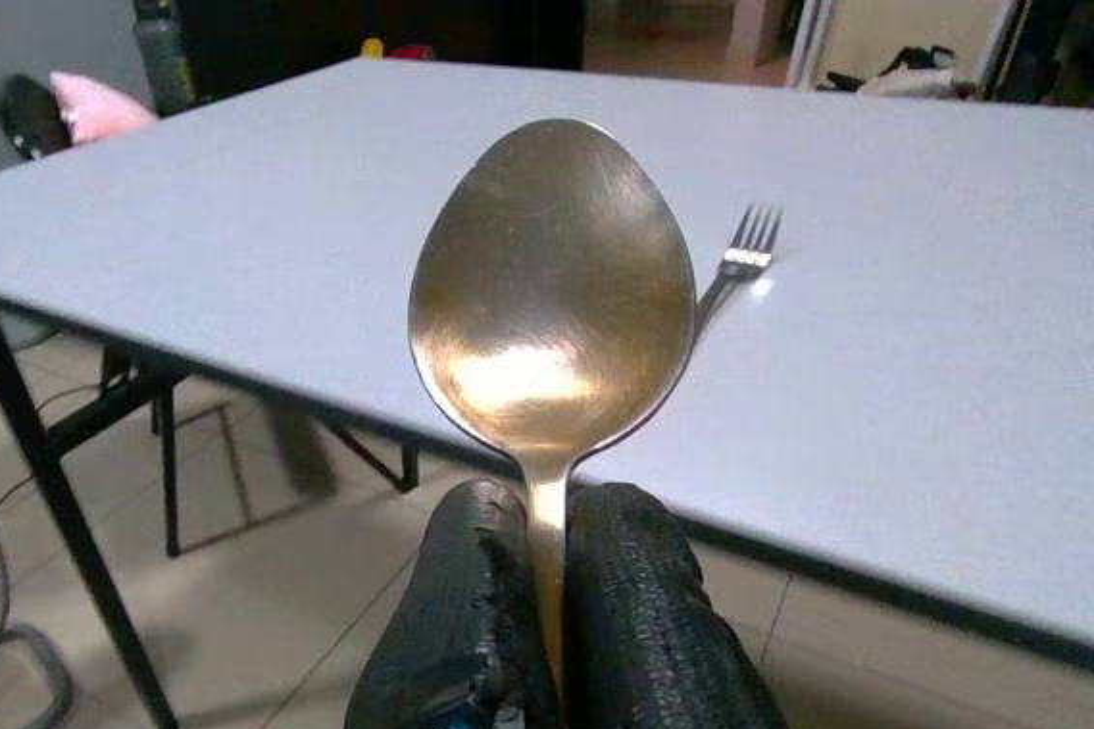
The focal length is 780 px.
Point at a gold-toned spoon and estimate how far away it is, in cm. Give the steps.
Pixel: (552, 308)
Edge pixels: (410, 349), (631, 432)
Apparent size = sqrt((631 - 410)^2 + (432 - 349)^2) = 236 px
Actual size: about 3.5 cm
Depth = focal length * actual size / apparent size = 780 * 3.5 / 236 = 11.6 cm
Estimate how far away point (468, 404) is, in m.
0.114
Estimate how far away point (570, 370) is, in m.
0.114
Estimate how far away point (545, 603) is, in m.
0.080
